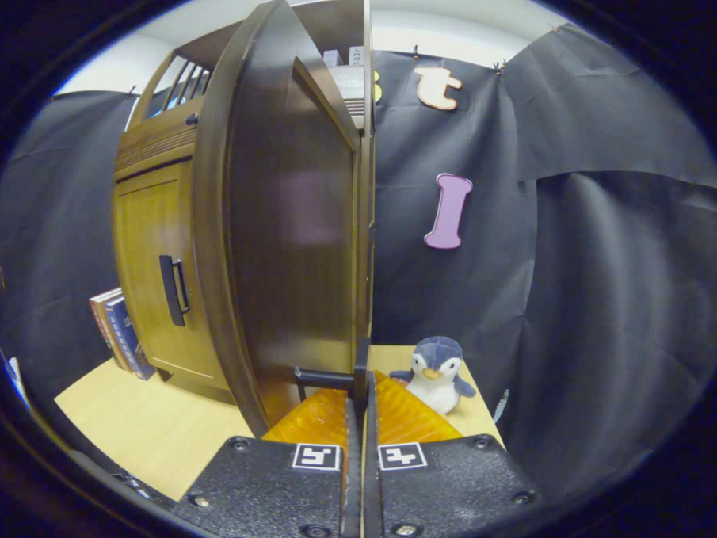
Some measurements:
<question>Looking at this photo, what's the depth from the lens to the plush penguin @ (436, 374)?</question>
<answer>~0.408 m</answer>
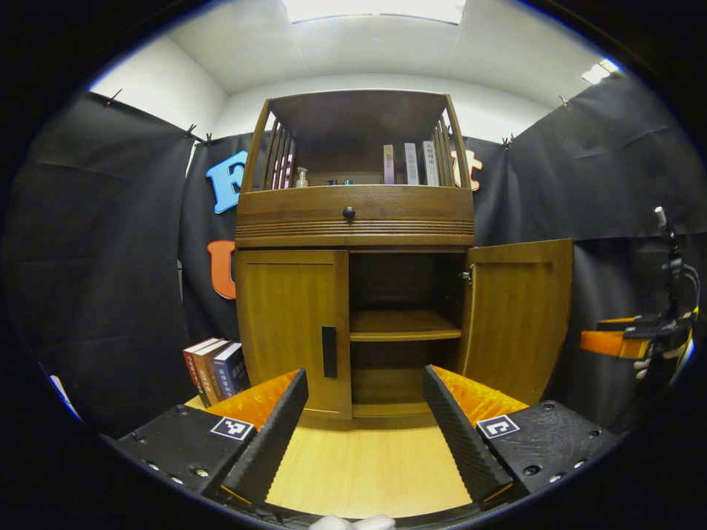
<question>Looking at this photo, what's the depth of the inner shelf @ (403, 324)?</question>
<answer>~0.567 m</answer>
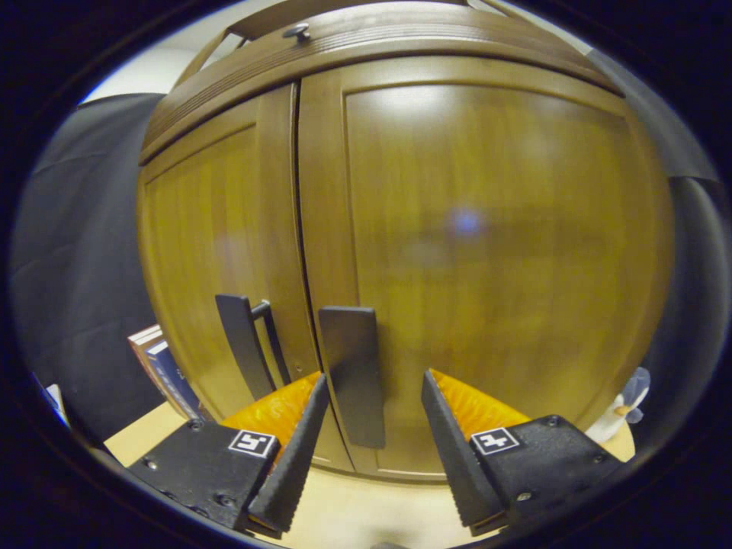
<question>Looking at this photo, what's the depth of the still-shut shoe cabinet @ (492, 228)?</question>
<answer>~0.122 m</answer>
